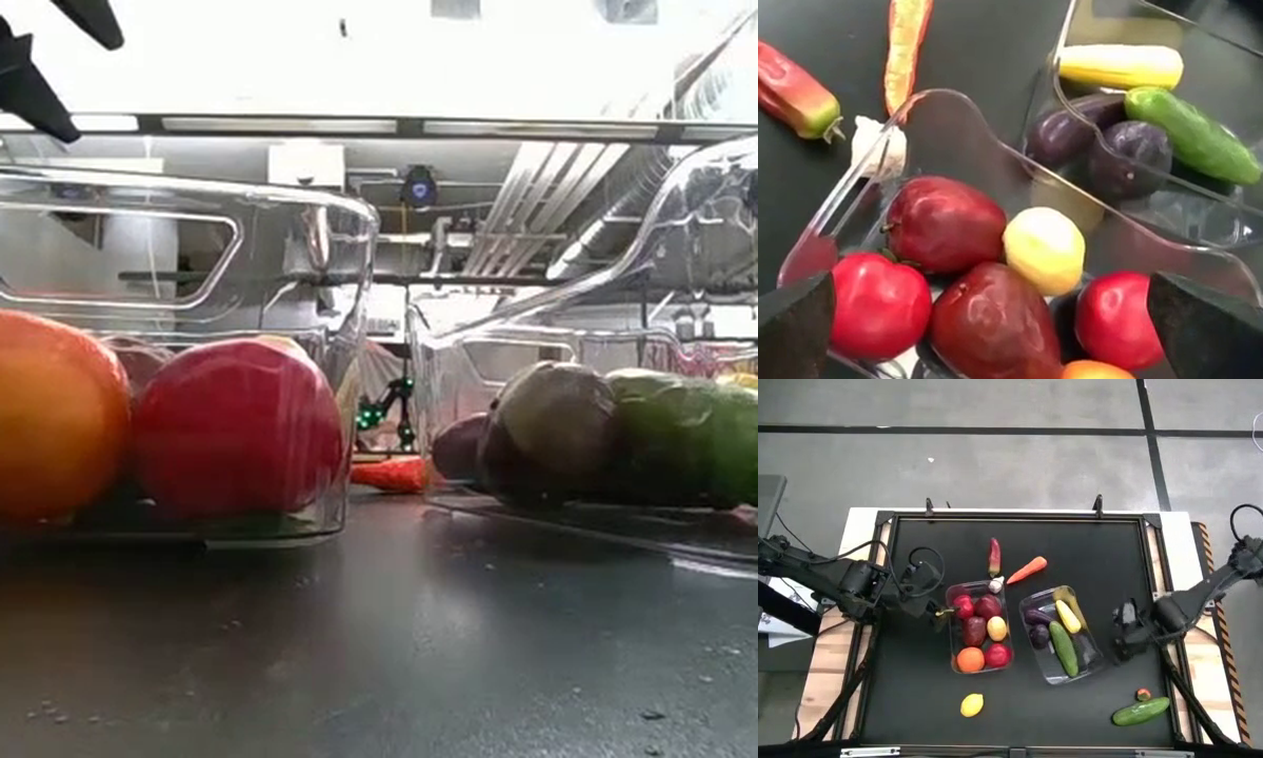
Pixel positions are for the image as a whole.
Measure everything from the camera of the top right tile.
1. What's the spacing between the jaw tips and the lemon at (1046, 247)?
17.3 centimeters
